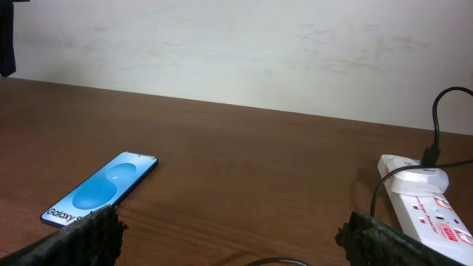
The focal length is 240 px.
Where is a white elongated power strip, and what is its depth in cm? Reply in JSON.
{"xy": [431, 222], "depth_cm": 28.0}
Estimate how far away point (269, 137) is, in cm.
50.0
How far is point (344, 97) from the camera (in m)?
0.566
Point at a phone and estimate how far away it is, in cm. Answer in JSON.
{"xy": [111, 184], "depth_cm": 34.8}
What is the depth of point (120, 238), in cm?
9.7
